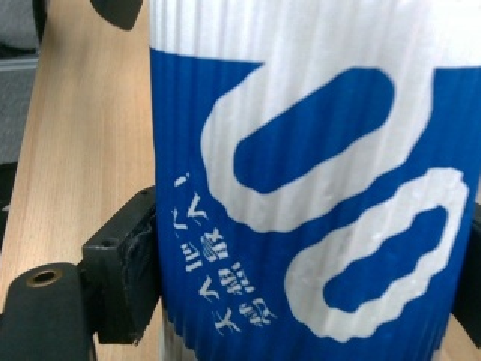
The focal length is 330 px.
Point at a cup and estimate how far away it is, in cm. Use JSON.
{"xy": [325, 187], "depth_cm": 4.7}
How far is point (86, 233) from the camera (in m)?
0.189
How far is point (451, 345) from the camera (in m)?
0.173
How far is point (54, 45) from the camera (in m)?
0.280
